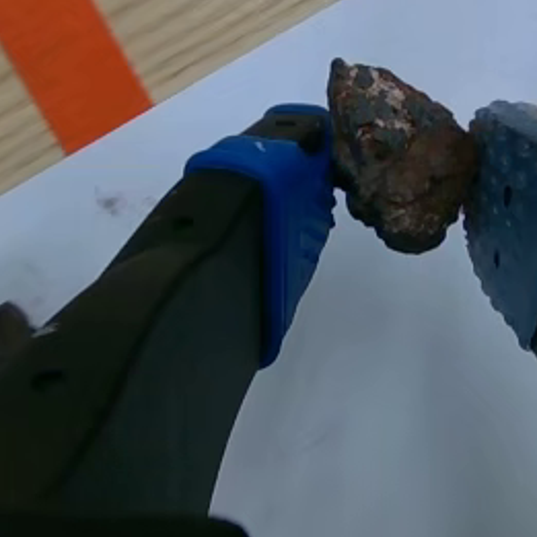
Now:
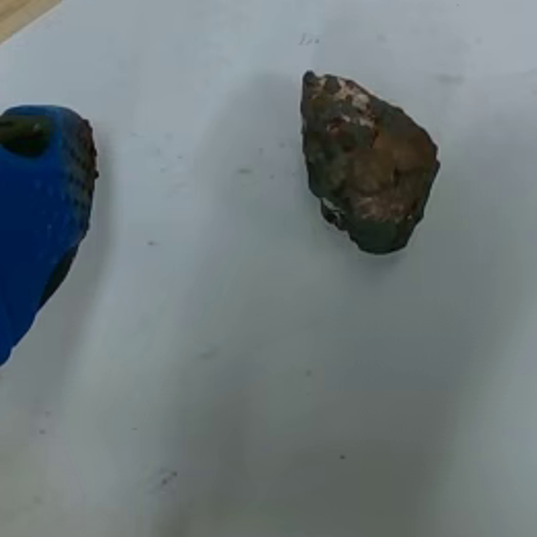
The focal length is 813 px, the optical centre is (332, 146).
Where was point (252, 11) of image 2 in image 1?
[436, 40]
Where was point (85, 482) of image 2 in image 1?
[269, 427]
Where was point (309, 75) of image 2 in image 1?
moved
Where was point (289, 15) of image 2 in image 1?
[463, 45]
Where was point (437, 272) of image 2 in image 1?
out of view
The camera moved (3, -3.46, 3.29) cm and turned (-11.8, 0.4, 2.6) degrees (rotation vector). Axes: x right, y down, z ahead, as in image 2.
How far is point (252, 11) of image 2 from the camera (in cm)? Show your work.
Same point in image 1: (436, 40)
Lens distortion: small
Corrected for the turn = (436, 40) rotated by (11.8, -0.4, -2.6) degrees = (426, -142)
Parallax in x = 426 − 252 = 174 px
Pixels from centre = 426 − 332 = 94 px
Depth = (focal length × move right − pixels from centre × move ahead) / parallax = (813 × 3 − 94 × 3.29) / 174 = (2439 − 309.26) / 174 = 2129.74 / 174 = 12.2 cm
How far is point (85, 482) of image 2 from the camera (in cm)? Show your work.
Same point in image 1: (269, 427)
Lens distortion: small
Corrected for the turn = (269, 427) rotated by (11.8, -0.4, -2.6) degrees = (275, 252)
Parallax in y = 252 − 482 = -230 px
Pixels from centre = 252 − 146 = 106 px
Depth = (focal length × move down − pixels from centre × move ahead) / parallax = (813 × (-3.46) − 106 × 3.29) / (-230) = (-2812.98 − 348.74) / (-230) = -3161.72 / (-230) = 13.7 cm
